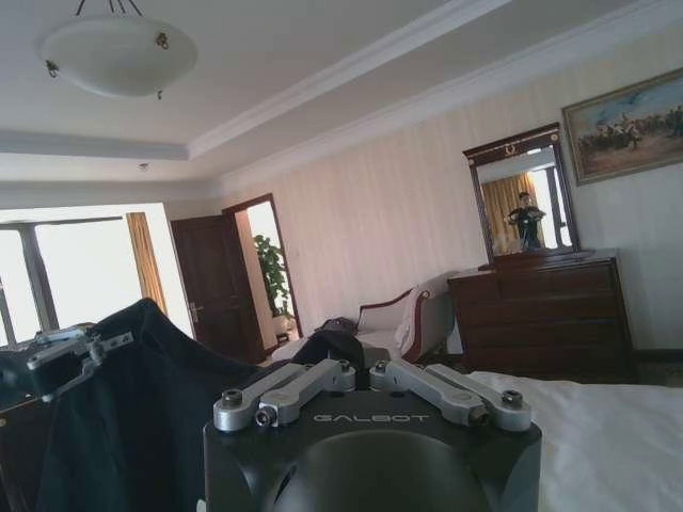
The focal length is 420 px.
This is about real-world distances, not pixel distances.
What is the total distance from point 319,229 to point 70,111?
2490mm

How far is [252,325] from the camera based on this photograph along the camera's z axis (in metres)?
5.350

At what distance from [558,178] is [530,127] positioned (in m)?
0.459

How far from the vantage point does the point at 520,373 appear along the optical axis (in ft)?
10.154

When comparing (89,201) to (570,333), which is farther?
(89,201)

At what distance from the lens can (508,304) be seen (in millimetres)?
3085

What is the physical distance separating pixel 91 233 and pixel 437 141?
3611 millimetres

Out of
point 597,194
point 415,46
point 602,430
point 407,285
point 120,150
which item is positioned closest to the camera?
point 602,430

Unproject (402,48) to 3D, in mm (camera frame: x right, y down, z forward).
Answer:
(436, -1388, 2733)

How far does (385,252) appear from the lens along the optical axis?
414.0cm

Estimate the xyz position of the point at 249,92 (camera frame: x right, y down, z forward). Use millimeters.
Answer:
(-654, -1252, 3116)

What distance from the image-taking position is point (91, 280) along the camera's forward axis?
14.097 ft

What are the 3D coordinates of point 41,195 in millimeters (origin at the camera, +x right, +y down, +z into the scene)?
(-2807, -604, 3931)

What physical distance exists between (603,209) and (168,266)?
4.342 meters

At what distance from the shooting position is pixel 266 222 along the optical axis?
5399 millimetres

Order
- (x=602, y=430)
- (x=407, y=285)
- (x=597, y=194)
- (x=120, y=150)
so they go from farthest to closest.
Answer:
(x=407, y=285) → (x=120, y=150) → (x=597, y=194) → (x=602, y=430)

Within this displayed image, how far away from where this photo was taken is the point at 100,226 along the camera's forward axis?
14.561 feet

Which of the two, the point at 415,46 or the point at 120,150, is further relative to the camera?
the point at 120,150

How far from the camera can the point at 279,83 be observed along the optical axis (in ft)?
10.098

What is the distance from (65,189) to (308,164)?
2.438 meters

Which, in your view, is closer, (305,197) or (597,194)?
(597,194)

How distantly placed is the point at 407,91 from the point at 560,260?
1833mm

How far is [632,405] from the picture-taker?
4.378 ft
